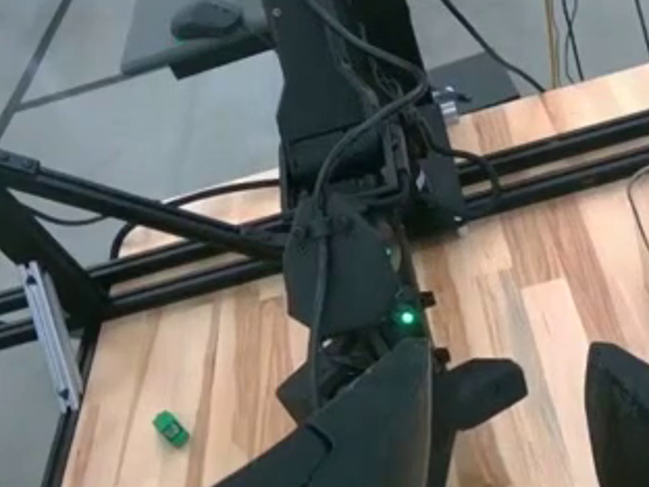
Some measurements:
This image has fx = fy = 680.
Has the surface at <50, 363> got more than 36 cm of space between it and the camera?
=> yes
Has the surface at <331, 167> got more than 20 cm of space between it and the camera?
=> yes
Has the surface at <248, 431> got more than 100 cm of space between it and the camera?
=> no
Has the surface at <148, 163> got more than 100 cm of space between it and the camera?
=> yes
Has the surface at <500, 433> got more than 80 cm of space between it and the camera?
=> no
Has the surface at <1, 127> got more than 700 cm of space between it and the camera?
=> no
